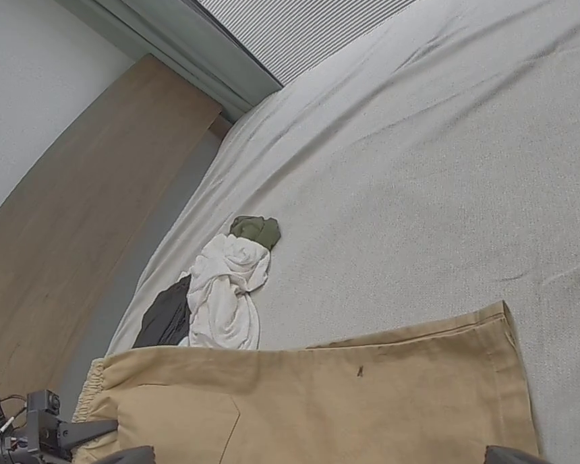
sensor-to-surface at (390, 52) distance:
72.7 centimetres
sensor-to-surface at (334, 56) distance:
105.9 centimetres
sensor-to-surface at (442, 34) distance:
60.0 centimetres
